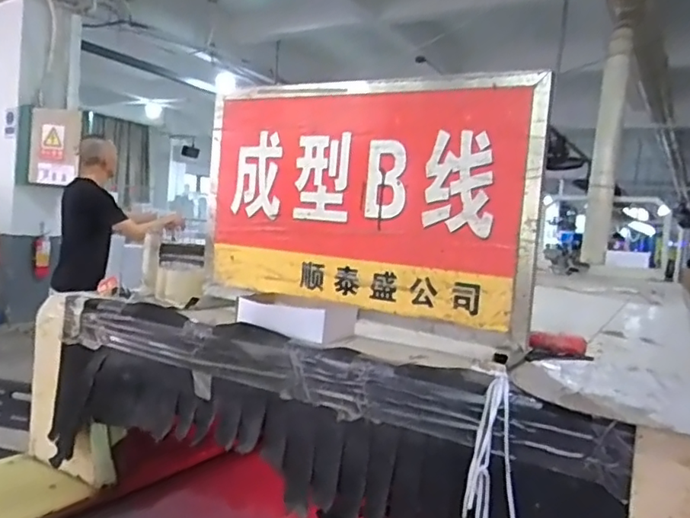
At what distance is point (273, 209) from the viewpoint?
3.917 ft

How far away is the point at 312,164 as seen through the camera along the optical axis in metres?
1.149

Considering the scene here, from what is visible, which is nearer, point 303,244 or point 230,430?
point 230,430

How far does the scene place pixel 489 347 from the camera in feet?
3.112

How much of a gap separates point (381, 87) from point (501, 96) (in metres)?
0.230

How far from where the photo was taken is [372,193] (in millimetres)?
1083

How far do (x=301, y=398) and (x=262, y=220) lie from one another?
0.436 m

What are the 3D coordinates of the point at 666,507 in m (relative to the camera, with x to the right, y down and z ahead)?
(0.377, 0.292, 0.674)

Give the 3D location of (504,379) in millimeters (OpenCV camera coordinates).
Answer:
(219, 166, 789)

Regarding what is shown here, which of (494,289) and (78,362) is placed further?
(78,362)

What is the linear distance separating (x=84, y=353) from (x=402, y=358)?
672mm

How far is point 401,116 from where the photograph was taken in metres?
1.063

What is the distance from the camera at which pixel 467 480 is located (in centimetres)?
78.6

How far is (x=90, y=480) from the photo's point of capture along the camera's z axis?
3.862 feet

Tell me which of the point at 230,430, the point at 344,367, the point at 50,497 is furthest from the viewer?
the point at 50,497

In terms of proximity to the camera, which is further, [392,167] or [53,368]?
[53,368]

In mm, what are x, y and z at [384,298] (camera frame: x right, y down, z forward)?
(74, 73, 1068)

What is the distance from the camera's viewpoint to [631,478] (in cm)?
69.1

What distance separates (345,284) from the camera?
43.54 inches

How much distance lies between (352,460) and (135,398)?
0.455 metres

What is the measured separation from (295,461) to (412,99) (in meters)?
0.662

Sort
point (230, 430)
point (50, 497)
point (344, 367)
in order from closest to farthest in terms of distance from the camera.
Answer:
point (344, 367) < point (230, 430) < point (50, 497)

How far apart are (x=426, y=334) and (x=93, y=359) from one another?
663 millimetres
